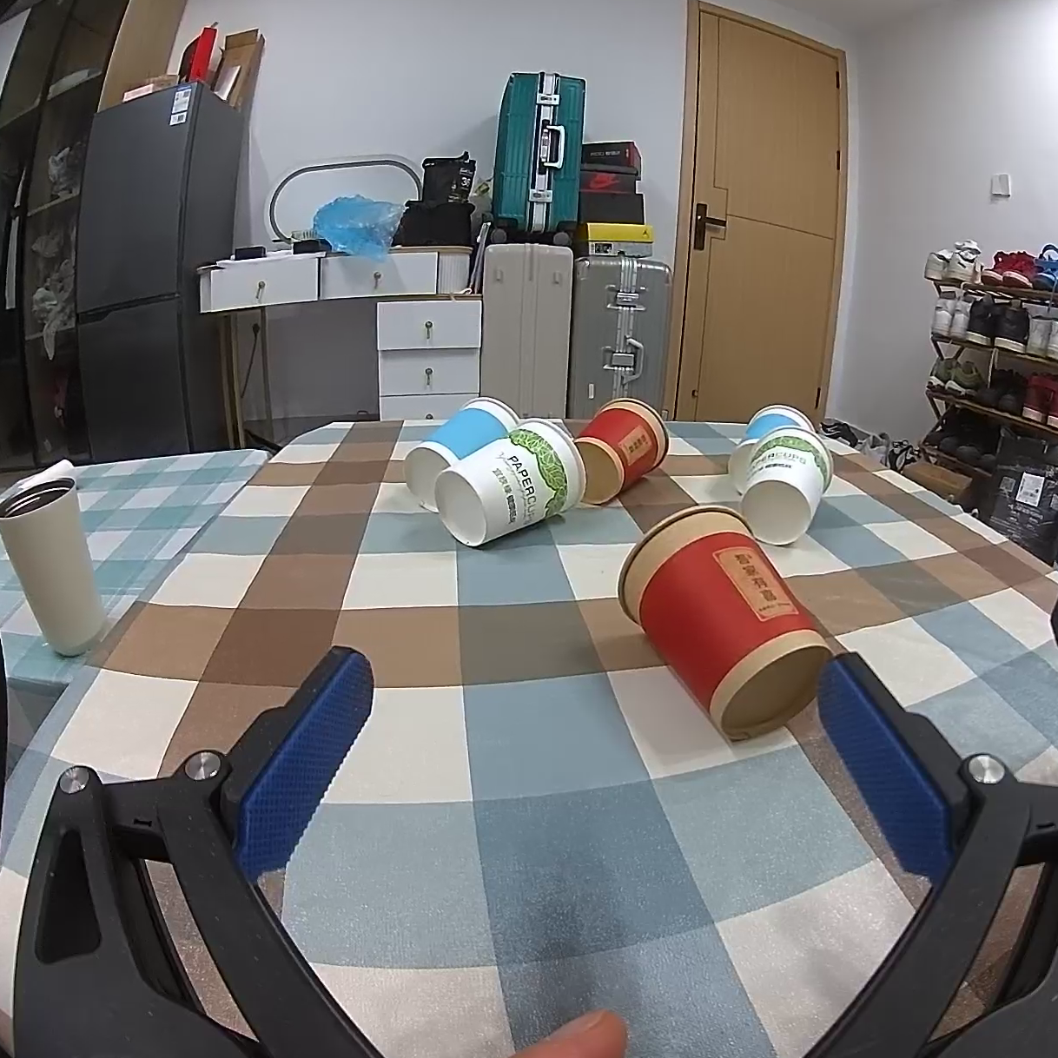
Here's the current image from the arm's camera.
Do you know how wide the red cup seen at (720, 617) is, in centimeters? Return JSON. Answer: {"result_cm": 5.9}
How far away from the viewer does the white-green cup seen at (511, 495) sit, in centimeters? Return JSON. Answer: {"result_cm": 33.3}
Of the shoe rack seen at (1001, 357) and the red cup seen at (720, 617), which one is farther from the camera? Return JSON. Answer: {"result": "shoe rack"}
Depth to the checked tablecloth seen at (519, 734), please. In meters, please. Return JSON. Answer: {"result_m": 0.199}
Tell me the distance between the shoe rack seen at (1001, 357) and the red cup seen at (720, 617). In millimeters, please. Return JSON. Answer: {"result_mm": 1989}
